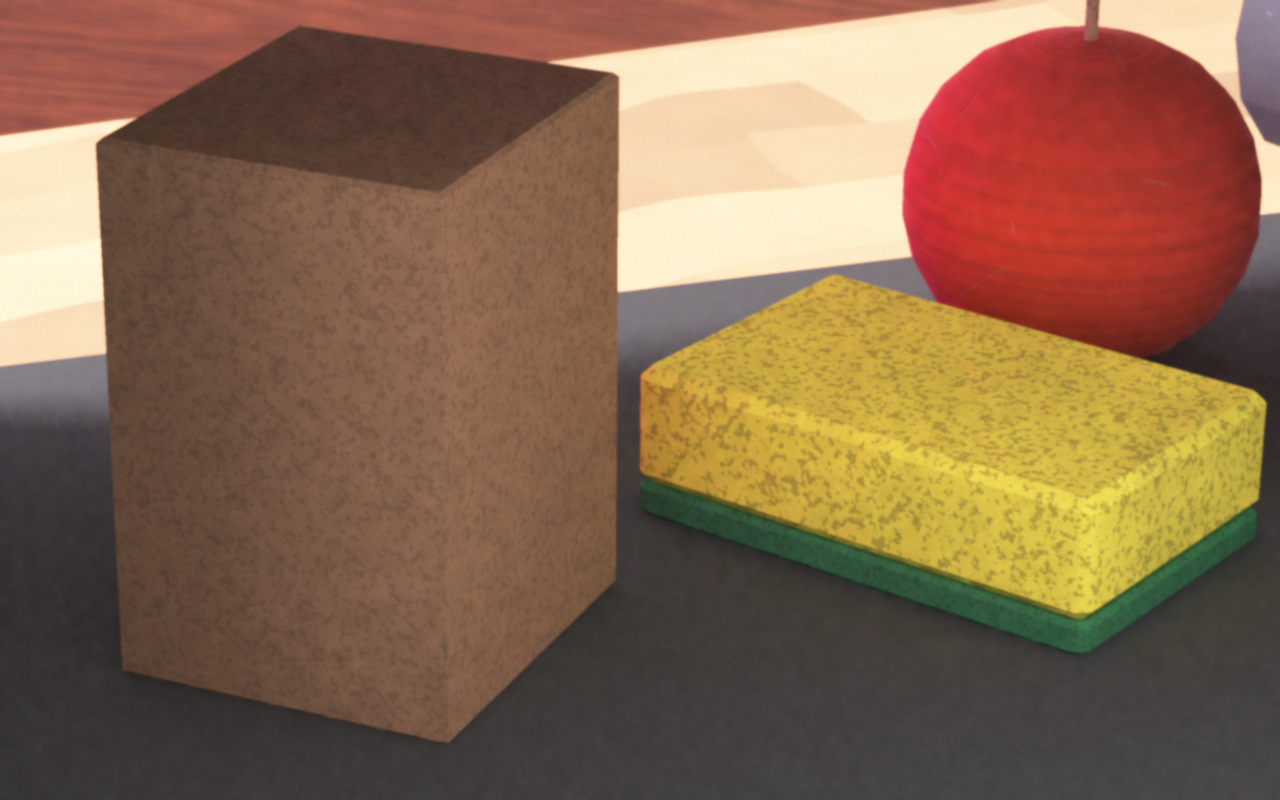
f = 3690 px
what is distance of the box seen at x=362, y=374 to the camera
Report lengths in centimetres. Roughly 54.1 cm from the viewpoint.
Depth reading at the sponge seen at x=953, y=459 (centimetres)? Roughly 59.3 cm from the viewpoint.
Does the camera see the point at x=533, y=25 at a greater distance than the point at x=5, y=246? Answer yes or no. yes
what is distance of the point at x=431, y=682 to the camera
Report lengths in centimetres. I'd say 55.6 cm.
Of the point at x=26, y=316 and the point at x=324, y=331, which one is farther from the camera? That would be the point at x=26, y=316.
